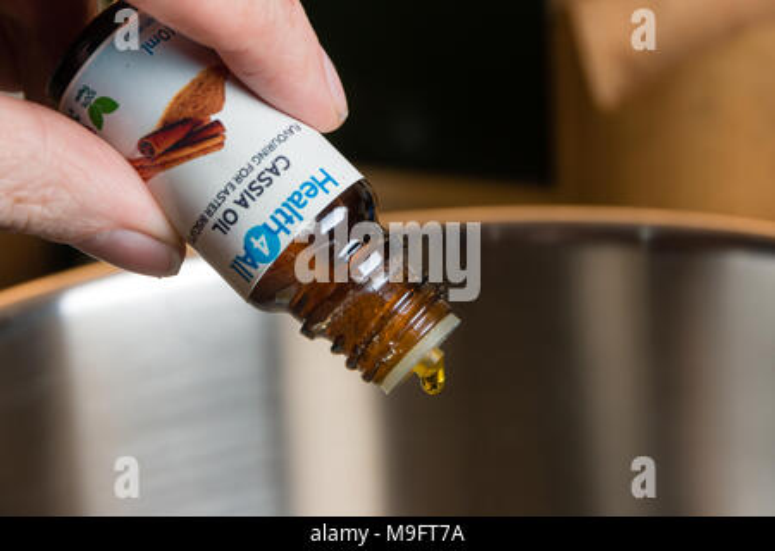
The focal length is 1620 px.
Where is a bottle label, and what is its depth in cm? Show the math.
Location: (209, 150)
Endpoints: (95, 54), (302, 229)
Span in the image = sqrt((302 - 95)^2 + (229 - 54)^2) = 271 px
Actual span: about 3.7 cm
Distance = focal length * actual span / span in the image = 1620 * 3.7 / 271 = 22.1 cm
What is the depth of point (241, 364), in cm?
29.0
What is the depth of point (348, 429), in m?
0.297
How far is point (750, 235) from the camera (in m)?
0.281
